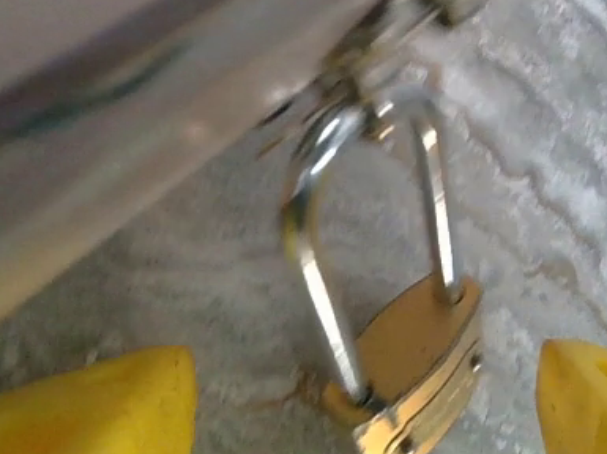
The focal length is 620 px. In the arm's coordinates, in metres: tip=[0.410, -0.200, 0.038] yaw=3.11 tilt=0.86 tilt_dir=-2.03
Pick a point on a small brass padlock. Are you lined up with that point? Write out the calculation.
Small brass padlock: pixel (404, 380)
Where the gripper would land, going straight down: (326, 373)
Offset right in the image ≈ 0.010 m
Offset up in the image ≈ -0.001 m
Image right, in the arm's axes = (cos(yaw), sin(yaw)) = (cos(3.11), sin(3.11)) = (-1.000, 0.032)
Image up, in the arm's axes = (-sin(yaw), cos(yaw)) = (-0.032, -1.000)
Move = offset right × image right + offset up × image up = 0.010 × (-1.000, 0.032) + (-0.001) × (-0.032, -1.000) = (-0.010, 0.001) m
Target = tip + move = (0.410, -0.200) + (-0.010, 0.001) = (0.400, -0.199) m
Length of the move = √((-0.010)² + 0.001²) = 0.010 m
Lined up (within 0.02 m)? 0.010 < 0.02, so yes
